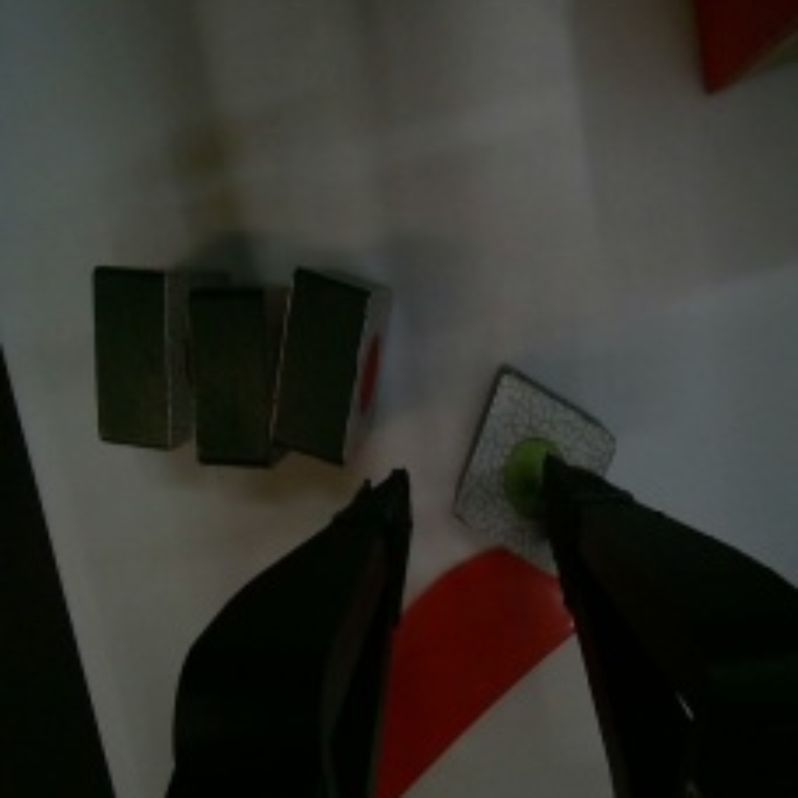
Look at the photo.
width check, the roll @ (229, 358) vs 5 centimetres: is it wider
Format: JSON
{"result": false}
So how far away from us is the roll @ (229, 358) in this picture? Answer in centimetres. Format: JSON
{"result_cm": 15.2}
